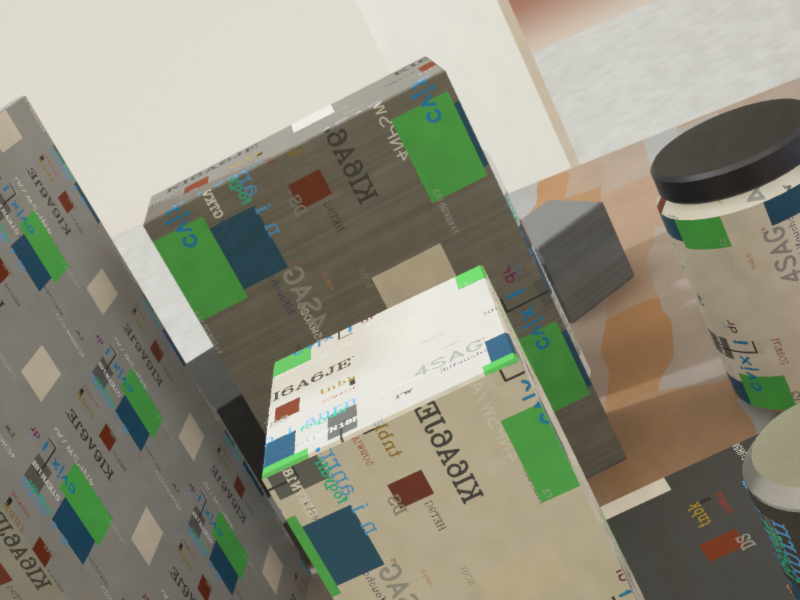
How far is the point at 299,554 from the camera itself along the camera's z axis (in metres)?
0.663

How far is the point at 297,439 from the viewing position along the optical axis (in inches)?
11.91

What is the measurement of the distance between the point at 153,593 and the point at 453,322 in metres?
0.243

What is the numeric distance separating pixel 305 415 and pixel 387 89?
0.948 ft

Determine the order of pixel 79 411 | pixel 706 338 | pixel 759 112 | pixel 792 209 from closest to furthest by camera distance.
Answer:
pixel 79 411, pixel 792 209, pixel 759 112, pixel 706 338

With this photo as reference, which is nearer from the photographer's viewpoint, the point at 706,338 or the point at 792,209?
the point at 792,209

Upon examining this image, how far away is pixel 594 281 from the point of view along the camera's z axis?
2.637 feet

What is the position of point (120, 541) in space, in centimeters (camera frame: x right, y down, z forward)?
(-11.4, 9.9, 49.4)

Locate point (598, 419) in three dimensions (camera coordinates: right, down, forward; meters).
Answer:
(0.101, 0.061, 0.616)

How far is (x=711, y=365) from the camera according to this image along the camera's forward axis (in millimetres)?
670

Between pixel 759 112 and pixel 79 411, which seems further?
pixel 759 112

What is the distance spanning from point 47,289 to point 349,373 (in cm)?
23.9

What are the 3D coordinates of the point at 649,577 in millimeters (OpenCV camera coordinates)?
(106, 118, 515)

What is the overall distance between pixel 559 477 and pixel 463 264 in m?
0.290

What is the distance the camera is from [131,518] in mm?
509

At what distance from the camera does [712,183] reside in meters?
0.546

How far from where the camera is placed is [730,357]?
0.597 meters

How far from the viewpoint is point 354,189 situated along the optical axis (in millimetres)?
563

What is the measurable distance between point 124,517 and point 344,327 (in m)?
0.141

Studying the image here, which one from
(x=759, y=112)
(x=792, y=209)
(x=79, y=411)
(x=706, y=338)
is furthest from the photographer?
(x=706, y=338)

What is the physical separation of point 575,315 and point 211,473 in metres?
0.299

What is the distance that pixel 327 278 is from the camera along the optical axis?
574 mm
